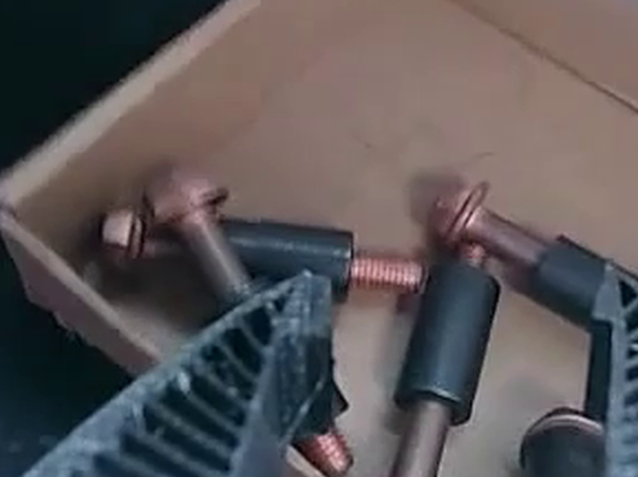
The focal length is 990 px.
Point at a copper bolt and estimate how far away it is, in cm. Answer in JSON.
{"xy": [462, 219], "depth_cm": 24.9}
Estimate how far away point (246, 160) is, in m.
0.27
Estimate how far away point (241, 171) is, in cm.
26.7
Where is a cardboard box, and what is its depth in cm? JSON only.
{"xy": [424, 40], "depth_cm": 30.0}
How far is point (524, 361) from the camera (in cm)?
24.7
